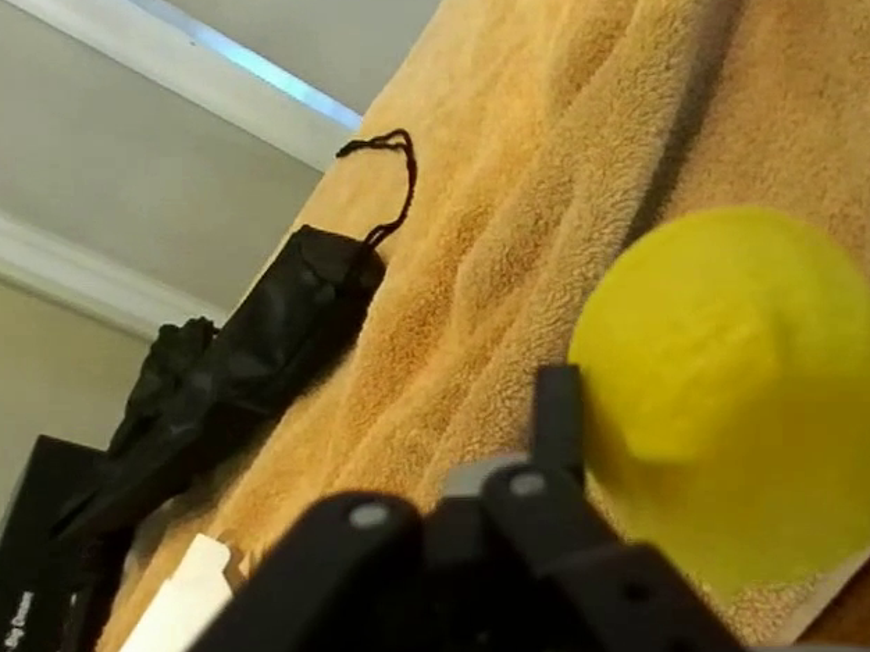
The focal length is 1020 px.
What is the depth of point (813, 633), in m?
0.258
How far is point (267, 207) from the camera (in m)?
2.026
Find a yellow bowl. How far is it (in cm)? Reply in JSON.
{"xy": [741, 363], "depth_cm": 14.1}
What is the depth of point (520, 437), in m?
0.351
